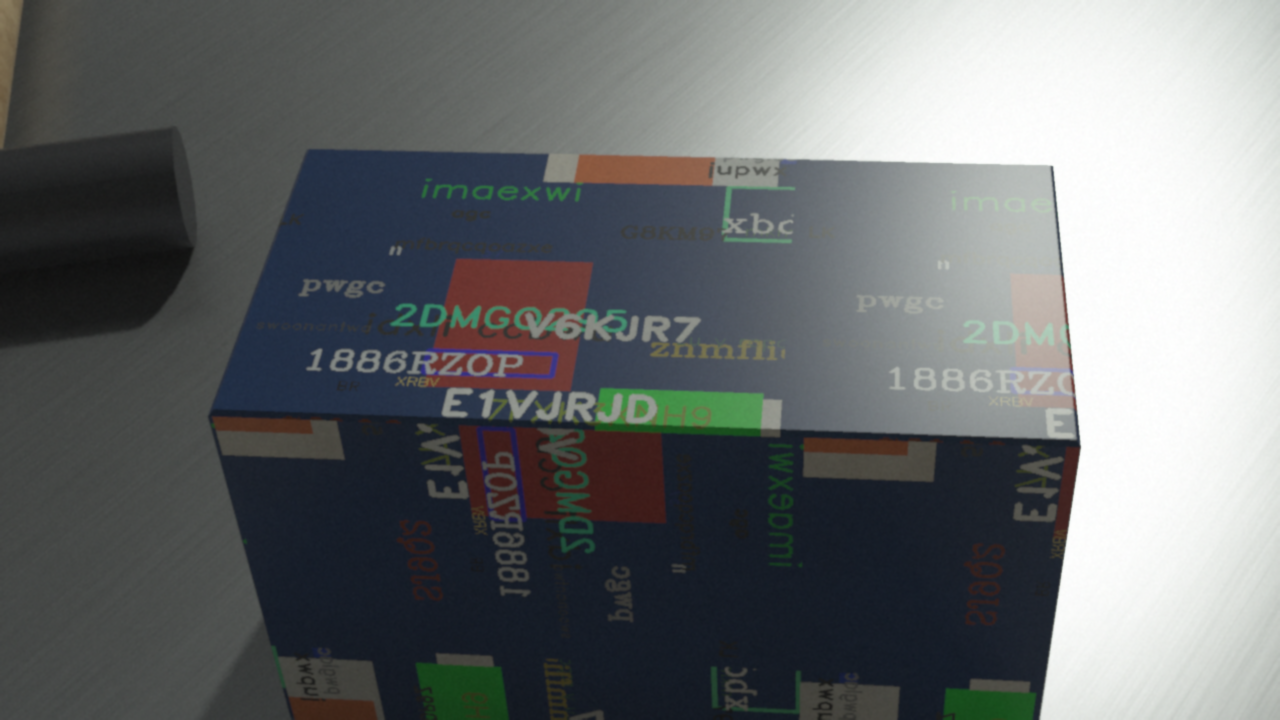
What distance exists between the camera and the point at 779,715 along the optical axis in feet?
1.057

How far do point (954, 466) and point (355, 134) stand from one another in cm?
22.8

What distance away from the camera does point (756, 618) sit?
30.6 centimetres

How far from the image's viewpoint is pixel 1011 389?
282mm

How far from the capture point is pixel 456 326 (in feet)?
0.977

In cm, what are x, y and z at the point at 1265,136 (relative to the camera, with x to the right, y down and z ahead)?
(14.4, -5.2, 44.7)

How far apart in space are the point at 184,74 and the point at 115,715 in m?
0.200

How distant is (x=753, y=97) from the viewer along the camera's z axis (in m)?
0.468

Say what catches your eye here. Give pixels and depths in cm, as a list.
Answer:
- box [656, 437]: 28.1 cm

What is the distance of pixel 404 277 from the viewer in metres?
0.307

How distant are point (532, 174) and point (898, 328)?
7.1 cm

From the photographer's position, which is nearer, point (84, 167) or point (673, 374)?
point (673, 374)

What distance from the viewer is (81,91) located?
0.483m

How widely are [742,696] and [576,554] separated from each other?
0.042 meters

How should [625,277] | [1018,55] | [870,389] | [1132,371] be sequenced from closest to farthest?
[870,389] < [625,277] < [1132,371] < [1018,55]

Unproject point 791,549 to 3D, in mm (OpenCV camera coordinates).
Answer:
(23, 29, 294)

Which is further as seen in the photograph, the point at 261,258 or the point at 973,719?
the point at 261,258

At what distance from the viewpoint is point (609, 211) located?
0.317 meters
